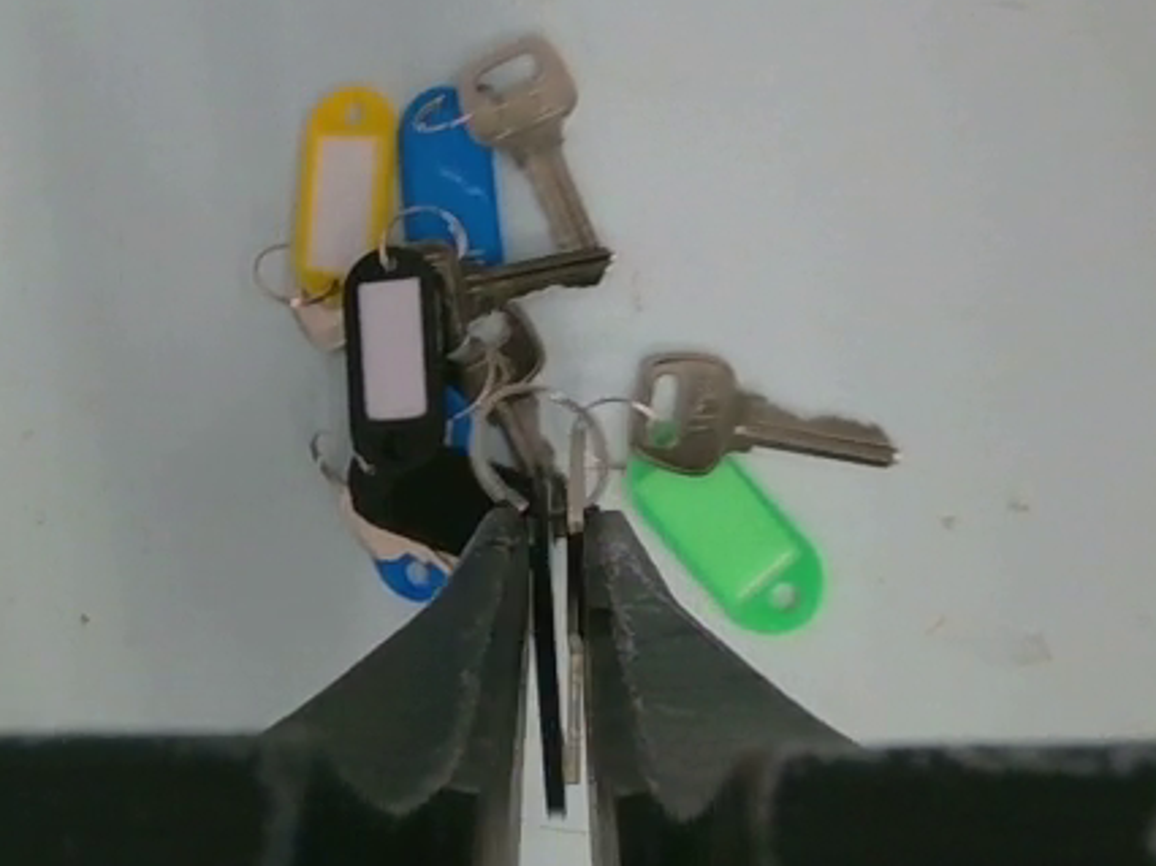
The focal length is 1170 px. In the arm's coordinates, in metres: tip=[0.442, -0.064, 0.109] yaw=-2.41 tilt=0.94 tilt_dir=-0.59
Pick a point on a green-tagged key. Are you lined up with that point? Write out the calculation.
Green-tagged key: at (717, 519)
Spot straight below the gripper: (709, 497)
Offset right in the picture ≈ 0.002 m
Offset up in the picture ≈ -0.004 m
Picture right, in the arm's axes = (cos(yaw), sin(yaw)) = (cos(-2.41), sin(-2.41)) = (-0.744, -0.668)
Picture up, in the arm's axes = (-sin(yaw), cos(yaw)) = (0.668, -0.744)
Move = offset right × picture right + offset up × picture up = 0.002 × (-0.744, -0.668) + (-0.004) × (0.668, -0.744) = (-0.004, 0.002) m
New position = tip + move = (0.442, -0.064) + (-0.004, 0.002) = (0.438, -0.062) m
Length of the move = √((-0.004)² + 0.002²) = 0.004 m
Lined up (within 0.02 m)? 0.004 < 0.02, so yes
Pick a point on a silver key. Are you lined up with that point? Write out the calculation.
Silver key: at (516, 118)
Spot straight below the gripper: (709, 497)
Offset right in the picture ≈ -0.041 m
Offset up in the picture ≈ 0.081 m
Picture right, in the arm's axes = (cos(yaw), sin(yaw)) = (cos(-2.41), sin(-2.41)) = (-0.744, -0.668)
Picture up, in the arm's axes = (-sin(yaw), cos(yaw)) = (0.668, -0.744)
Move = offset right × picture right + offset up × picture up = -0.041 × (-0.744, -0.668) + 0.081 × (0.668, -0.744) = (0.085, -0.033) m
New position = tip + move = (0.442, -0.064) + (0.085, -0.033) = (0.527, -0.097) m
Length of the move = √(0.085² + (-0.033)²) = 0.091 m
Lined up (within 0.02 m)? 0.091 ≥ 0.02, so no
